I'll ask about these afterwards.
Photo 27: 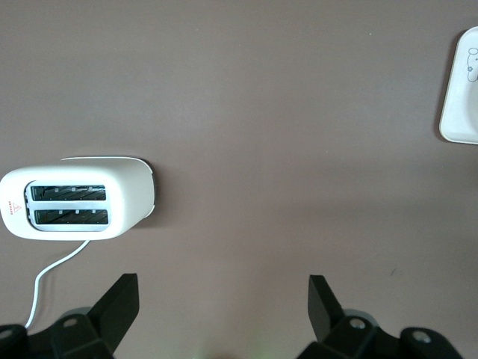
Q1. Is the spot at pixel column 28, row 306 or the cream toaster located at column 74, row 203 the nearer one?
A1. the cream toaster located at column 74, row 203

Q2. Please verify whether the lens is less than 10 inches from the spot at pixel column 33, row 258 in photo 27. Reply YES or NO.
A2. NO

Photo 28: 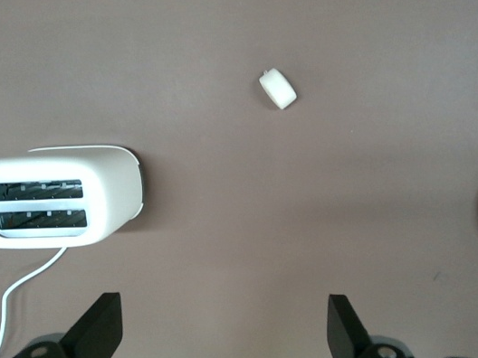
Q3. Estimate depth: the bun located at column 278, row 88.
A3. 21.8 inches

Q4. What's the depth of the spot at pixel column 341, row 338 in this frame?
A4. 4.9 inches

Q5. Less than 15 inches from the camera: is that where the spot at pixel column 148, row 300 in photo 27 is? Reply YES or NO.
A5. NO

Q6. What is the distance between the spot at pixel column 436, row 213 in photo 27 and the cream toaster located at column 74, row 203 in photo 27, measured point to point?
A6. 28.5 inches

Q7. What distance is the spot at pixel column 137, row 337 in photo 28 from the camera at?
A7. 27.1 inches

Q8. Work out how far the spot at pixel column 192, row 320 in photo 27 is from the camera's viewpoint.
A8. 27.0 inches

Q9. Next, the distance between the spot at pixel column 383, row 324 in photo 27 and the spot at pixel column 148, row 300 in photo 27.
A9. 21.8 inches

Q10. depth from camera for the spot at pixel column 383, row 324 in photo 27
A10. 26.5 inches

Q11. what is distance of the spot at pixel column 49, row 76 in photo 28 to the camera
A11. 24.0 inches

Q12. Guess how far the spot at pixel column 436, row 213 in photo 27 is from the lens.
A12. 24.6 inches

